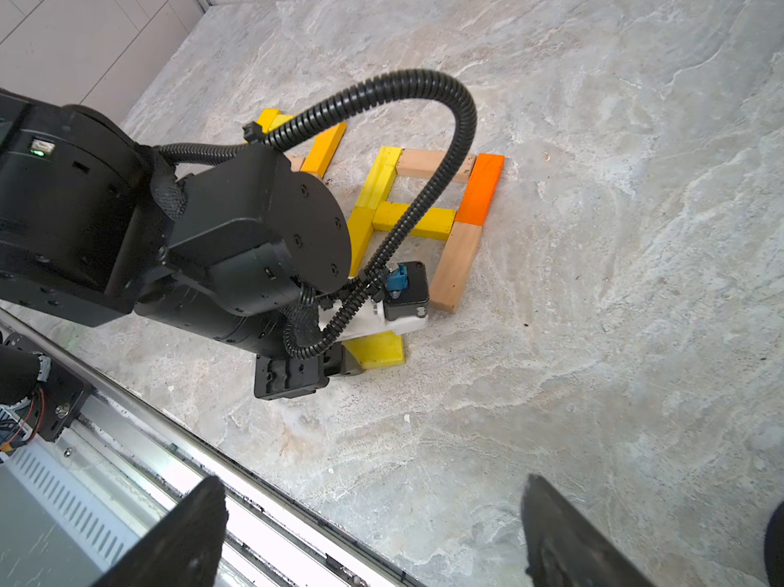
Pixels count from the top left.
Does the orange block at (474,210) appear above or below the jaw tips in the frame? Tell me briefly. The orange block at (474,210) appears above the jaw tips in the frame.
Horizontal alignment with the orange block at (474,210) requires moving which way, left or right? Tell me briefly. Right, as far as I can tell.
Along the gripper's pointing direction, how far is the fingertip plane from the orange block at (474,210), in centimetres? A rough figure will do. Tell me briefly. Estimated 31 centimeters.
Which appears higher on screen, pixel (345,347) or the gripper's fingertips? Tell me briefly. In the image, pixel (345,347) appears higher than the gripper's fingertips.
